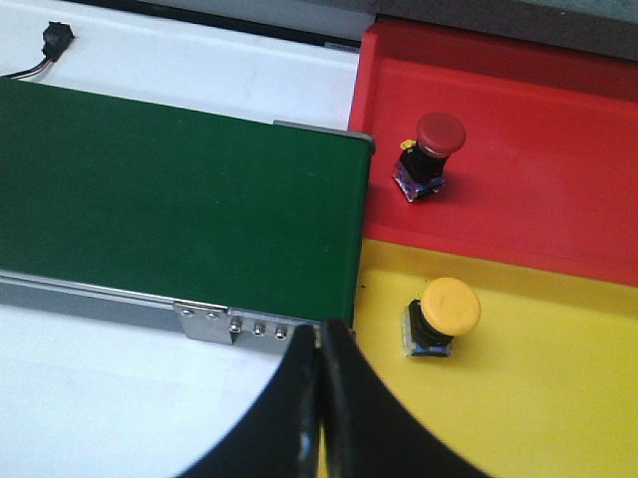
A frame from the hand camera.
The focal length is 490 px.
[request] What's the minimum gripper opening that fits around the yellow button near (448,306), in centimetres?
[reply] approximately 3.6 centimetres
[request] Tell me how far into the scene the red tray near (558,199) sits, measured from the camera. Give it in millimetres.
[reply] approximately 444 millimetres
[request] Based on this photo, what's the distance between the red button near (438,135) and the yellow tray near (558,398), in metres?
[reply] approximately 0.210 metres
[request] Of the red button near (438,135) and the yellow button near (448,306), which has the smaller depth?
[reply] the yellow button
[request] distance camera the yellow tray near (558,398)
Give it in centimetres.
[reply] approximately 35.7 centimetres
